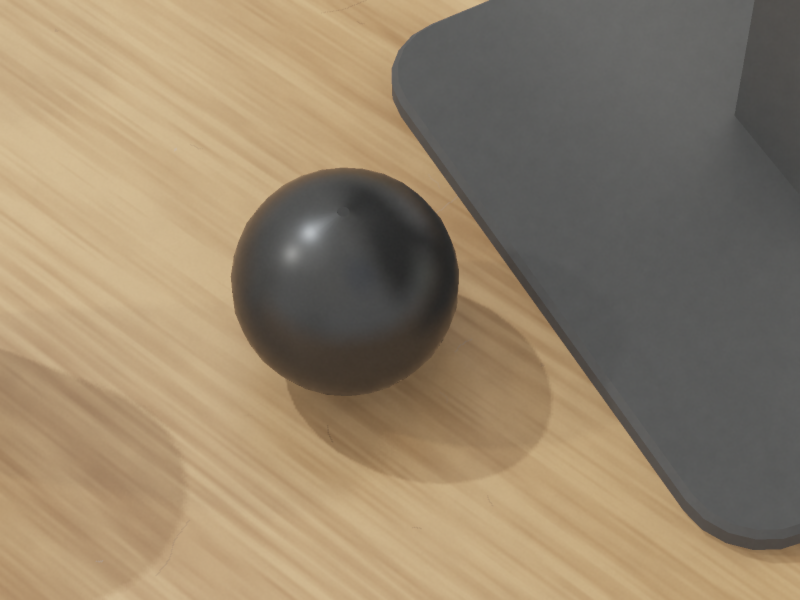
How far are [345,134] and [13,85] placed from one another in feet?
0.365

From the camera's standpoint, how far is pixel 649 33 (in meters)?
0.803

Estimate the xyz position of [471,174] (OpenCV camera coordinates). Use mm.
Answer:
(22, -39, 769)

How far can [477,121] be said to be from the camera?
782 mm

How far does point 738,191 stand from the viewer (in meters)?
0.765

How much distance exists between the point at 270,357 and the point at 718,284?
0.142m

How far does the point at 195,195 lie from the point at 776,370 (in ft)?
0.628

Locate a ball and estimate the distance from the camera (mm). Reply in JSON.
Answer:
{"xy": [345, 281], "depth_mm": 682}

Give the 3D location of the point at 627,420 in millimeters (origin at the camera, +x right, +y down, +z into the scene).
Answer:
(67, 35, 718)

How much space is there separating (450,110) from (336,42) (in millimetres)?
54

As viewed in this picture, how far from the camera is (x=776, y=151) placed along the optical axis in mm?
767

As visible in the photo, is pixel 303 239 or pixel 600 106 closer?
pixel 303 239

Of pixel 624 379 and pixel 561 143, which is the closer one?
pixel 624 379

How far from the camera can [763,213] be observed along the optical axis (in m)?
0.760

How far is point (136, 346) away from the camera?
743 millimetres

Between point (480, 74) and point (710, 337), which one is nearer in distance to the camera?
point (710, 337)

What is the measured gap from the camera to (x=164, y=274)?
29.86 inches

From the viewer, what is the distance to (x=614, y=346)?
2.398 ft
